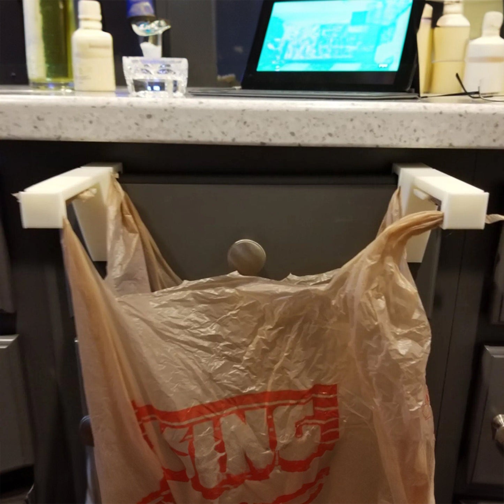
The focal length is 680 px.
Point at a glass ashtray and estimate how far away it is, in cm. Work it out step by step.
Location: (156, 76)
Opposite edges: (124, 73), (187, 80)
Apparent size = √((187 − 124)² + (80 − 73)²) = 63 px
Physical size ≈ 10.0 cm
Distance from the camera = focal length × physical size / apparent size = 680 × 10.0 / 63 = 107.9 cm
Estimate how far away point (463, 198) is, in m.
0.745
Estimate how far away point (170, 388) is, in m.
0.854
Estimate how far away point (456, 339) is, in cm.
96.3
